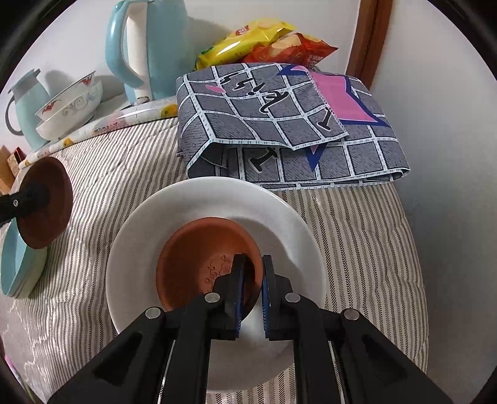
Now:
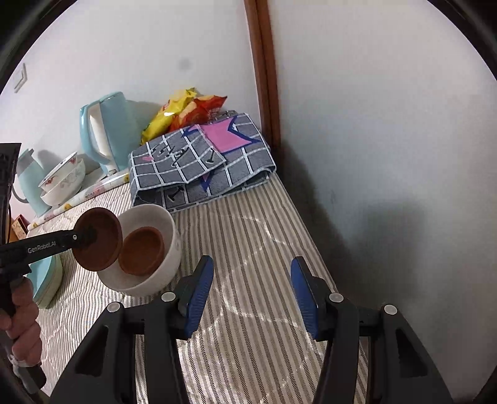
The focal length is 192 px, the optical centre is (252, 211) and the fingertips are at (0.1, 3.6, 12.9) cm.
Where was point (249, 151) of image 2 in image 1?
[379, 135]
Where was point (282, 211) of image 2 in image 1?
[403, 233]
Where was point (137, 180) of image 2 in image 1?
[206, 120]
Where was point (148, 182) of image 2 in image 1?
[229, 130]
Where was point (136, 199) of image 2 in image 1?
[199, 156]
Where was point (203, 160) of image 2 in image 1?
[312, 120]
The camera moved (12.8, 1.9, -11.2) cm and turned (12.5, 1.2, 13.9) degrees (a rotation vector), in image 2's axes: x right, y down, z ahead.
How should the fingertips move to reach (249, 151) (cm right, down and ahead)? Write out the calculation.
Match in image 1: (379, 135)
Lens distortion: too large to triangulate
Depth by eye ~ 30.7 cm
Right of the camera ~ -0.5 cm
Down from the camera ~ -10.0 cm
Offset = (right, down, depth) - fingertips = (-0.5, -10.0, 30.7) - (0.1, 3.6, 12.9) = (-0.6, -13.6, 17.8) cm
Would closing now pinch that exact spot? no
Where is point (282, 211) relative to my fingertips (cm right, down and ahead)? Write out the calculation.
Match in image 1: (403, 233)
Lens distortion: too large to triangulate
Depth by eye ~ 27.6 cm
Right of the camera = (x - centre x) * depth / focal length = (282 - 252) * 27.6 / 192 = 4.3 cm
Down from the camera = (y - centre y) * depth / focal length = (211 - 211) * 27.6 / 192 = 0.0 cm
Offset = (right, down, depth) - fingertips = (4.3, 0.0, 27.6) - (0.1, 3.6, 12.9) = (4.2, -3.6, 14.7) cm
Would closing now pinch that exact spot? no
